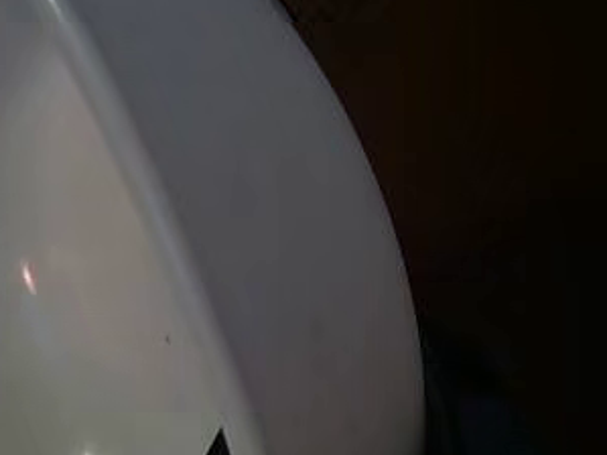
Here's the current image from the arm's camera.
What's the z-distance of point x=1, y=84 from the camera? -> 15.5 cm or so.
What is the depth value of point x=262, y=118? -> 6.8 cm.
Let me know the depth of point x=250, y=59. -> It's 7.0 cm away.
Give the depth of point x=122, y=307 relative to the camera. -> It's 16.8 cm away.
